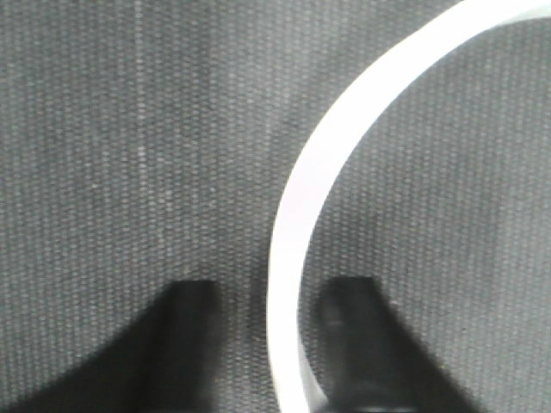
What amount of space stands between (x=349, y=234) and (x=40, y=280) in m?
0.09

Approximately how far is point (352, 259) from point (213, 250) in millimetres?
38

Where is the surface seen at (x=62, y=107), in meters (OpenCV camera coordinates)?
(-0.052, -0.021, 0.110)

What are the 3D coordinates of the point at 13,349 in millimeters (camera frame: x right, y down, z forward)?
(-71, 45, 120)

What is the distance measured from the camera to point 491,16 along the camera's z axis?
89 millimetres

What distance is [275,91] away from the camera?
0.11m

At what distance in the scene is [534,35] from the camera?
109 mm

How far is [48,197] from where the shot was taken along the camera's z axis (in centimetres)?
11.4

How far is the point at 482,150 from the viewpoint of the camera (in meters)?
0.11

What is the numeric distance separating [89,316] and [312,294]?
0.06 meters

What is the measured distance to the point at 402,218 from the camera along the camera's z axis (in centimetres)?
11.5

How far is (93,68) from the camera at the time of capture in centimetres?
10.8

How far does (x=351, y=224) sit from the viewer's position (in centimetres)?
11.6

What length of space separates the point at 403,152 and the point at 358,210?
0.02m

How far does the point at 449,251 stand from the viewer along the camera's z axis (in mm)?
116

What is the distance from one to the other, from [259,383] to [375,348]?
0.179 feet

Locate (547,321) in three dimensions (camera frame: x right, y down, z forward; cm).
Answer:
(7.8, 3.7, 11.8)

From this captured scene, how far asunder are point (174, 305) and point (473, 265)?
0.08 metres
